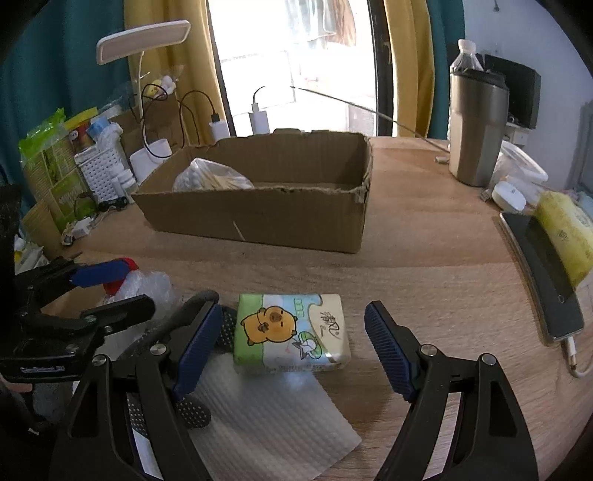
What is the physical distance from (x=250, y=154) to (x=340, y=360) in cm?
26.2

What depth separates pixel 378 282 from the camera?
0.550 feet

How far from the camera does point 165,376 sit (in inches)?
2.39

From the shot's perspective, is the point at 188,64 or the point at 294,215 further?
the point at 188,64

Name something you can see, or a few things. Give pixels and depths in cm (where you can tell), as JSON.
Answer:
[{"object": "desk lamp", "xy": [144, 41]}, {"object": "cartoon capybara", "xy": [291, 329], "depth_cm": 11.9}, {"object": "open cardboard box", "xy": [281, 218], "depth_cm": 18.2}, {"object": "steel tumbler", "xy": [476, 126]}]

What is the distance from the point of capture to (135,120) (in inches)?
13.97

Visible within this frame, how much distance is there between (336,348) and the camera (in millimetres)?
113

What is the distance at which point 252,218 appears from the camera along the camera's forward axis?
7.52 inches

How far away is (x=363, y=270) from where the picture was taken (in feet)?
0.587

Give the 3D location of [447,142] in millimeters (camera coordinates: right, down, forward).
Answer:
(326, -211, 368)

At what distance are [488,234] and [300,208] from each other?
0.204 metres

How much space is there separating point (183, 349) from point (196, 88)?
1.988 feet

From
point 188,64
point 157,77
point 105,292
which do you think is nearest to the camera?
point 105,292

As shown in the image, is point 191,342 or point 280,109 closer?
point 191,342

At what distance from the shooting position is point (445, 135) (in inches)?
31.80

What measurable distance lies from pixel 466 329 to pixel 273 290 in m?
0.154

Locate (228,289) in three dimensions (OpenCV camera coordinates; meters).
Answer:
(-0.055, 0.040, 0.185)

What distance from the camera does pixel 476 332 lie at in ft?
0.380
